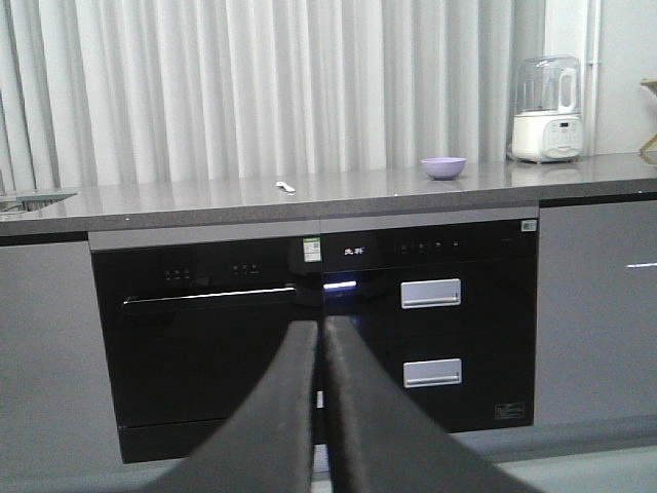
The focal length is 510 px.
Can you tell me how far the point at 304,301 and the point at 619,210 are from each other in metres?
0.869

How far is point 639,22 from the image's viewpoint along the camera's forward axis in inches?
73.16

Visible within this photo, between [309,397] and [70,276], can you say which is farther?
[70,276]

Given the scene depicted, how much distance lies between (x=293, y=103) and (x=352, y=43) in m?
0.303

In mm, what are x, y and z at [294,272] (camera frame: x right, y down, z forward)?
(-61, 127, 1341)

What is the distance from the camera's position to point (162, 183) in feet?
6.087

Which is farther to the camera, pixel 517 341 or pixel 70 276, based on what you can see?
pixel 517 341

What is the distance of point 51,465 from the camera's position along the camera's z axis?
4.608 ft

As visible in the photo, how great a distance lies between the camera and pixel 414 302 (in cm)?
138.7

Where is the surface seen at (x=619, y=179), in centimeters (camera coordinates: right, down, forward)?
(79.5, -11.9, 135.2)

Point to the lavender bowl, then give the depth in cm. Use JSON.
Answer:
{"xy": [443, 167], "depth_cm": 149.9}

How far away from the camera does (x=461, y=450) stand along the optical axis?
68mm

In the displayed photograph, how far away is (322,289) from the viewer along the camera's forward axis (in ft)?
4.453

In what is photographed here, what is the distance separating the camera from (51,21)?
69.17 inches

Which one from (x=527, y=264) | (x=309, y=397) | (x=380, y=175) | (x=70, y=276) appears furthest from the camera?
(x=380, y=175)

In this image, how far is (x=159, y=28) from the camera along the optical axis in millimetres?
1771

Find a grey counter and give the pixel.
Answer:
(206, 196)

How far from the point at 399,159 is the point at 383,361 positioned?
2.755ft

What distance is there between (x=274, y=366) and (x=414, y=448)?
1.23 inches

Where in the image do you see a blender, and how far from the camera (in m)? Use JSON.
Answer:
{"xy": [546, 108], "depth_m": 1.814}

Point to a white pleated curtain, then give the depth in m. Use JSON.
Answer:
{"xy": [258, 83], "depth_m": 1.864}

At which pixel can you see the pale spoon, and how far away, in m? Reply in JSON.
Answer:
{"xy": [285, 185], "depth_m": 1.541}
